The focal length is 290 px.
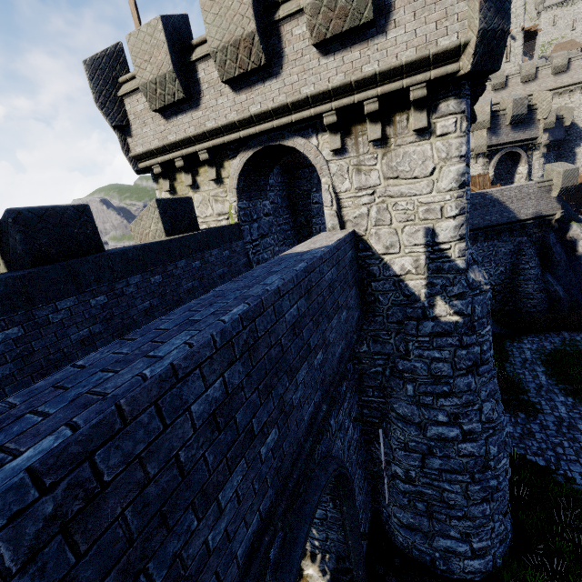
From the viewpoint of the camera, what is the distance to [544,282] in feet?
74.8

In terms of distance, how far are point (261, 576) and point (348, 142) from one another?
8.48 metres

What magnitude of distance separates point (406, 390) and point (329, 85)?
27.8ft

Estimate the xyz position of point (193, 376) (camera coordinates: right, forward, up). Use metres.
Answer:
(-0.81, 2.40, -0.71)

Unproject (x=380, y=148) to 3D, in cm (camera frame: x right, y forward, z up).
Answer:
(224, 727, 355)

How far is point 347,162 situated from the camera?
25.1 ft

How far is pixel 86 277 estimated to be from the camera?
511 centimetres

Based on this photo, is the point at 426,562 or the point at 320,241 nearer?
the point at 320,241

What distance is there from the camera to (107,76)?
8.93m

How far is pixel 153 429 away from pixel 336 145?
24.6 feet

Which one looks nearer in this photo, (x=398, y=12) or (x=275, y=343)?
(x=275, y=343)

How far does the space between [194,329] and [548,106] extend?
33842 mm

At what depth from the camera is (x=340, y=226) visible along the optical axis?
8.16 metres

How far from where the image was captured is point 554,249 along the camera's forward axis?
74.6 ft

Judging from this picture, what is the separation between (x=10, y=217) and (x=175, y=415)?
193 inches

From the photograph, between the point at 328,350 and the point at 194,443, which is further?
the point at 328,350

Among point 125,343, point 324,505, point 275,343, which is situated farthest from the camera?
point 324,505

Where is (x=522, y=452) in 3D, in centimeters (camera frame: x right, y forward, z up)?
(1013, 1273, -706)

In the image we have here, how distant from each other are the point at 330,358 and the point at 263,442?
264 cm

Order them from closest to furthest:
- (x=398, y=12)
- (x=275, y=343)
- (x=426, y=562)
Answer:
(x=275, y=343), (x=398, y=12), (x=426, y=562)

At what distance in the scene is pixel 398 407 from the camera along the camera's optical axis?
9.06 m

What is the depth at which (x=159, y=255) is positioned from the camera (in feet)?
21.4

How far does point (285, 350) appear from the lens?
12.9 ft
